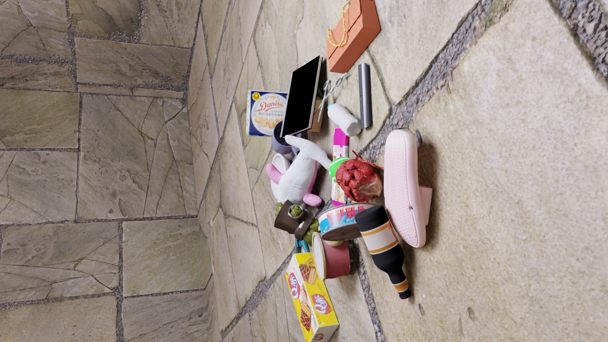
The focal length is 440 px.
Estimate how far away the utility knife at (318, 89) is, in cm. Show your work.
Opposite edges: (307, 62), (322, 98)
True size across the view ≈ 11.0 cm
Apparent size = √((322 − 307)² + (98 − 62)²) = 39 px
Depth = focal length × true size ÷ apparent size = 440 × 11.0 ÷ 39 = 124.1 cm
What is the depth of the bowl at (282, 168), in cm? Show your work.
Opposite edges: (286, 157), (272, 193)
True size across the view ≈ 12.5 cm
Apparent size = √((286 − 272)² + (193 − 157)²) = 39 px
Depth = focal length × true size ÷ apparent size = 440 × 12.5 ÷ 39 = 141.0 cm
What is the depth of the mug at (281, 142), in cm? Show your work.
Opposite edges: (281, 120), (281, 154)
True size across the view ≈ 10.3 cm
Apparent size = 154 − 120 = 34 px
Depth = focal length × true size ÷ apparent size = 440 × 10.3 ÷ 34 = 133.3 cm
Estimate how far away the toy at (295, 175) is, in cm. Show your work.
Opposite edges: (298, 137), (298, 204)
True size across the view ≈ 18.9 cm
Apparent size = 204 − 137 = 67 px
Depth = focal length × true size ÷ apparent size = 440 × 18.9 ÷ 67 = 124.1 cm
